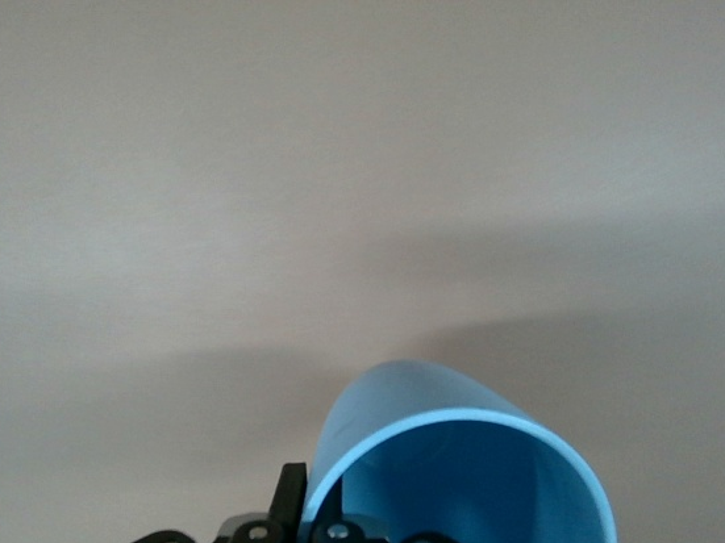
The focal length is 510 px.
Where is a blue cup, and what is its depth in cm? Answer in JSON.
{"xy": [470, 487], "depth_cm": 20.4}
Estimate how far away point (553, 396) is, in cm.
29.9
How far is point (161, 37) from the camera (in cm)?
27.1
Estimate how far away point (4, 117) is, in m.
0.277
